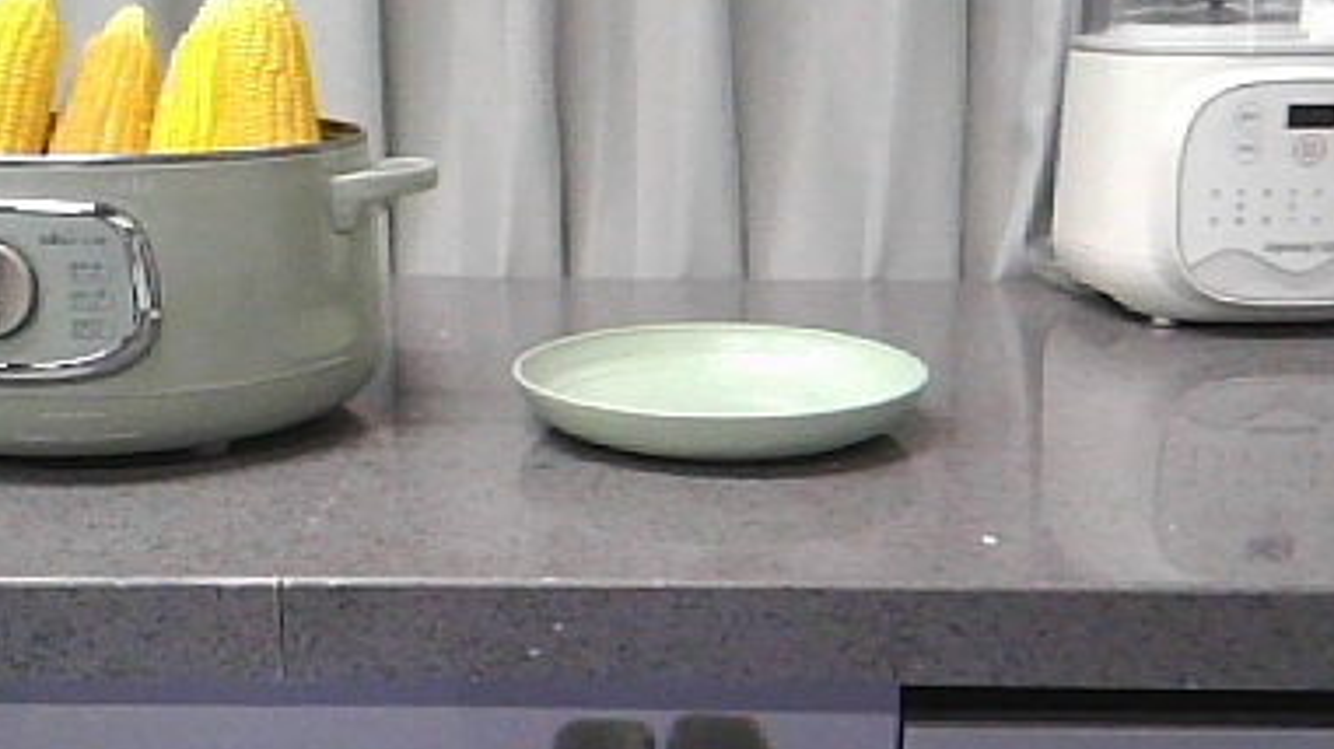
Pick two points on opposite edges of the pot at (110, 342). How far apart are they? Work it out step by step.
Real size ≈ 12.6 cm
Endpoints: (110, 159), (110, 453)
Size in the image = 453 − 159 = 294 px
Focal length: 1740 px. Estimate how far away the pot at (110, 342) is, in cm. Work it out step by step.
Distance from the camera = focal length × real size / size in the image = 1740 × 12.6 / 294 = 74.6 cm
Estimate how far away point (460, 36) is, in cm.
124.7
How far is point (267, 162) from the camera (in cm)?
76.5
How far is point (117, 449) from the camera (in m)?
0.764
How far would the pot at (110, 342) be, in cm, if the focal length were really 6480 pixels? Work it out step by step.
Distance from the camera = focal length × real size / size in the image = 6480 × 12.6 / 294 = 277.7 cm
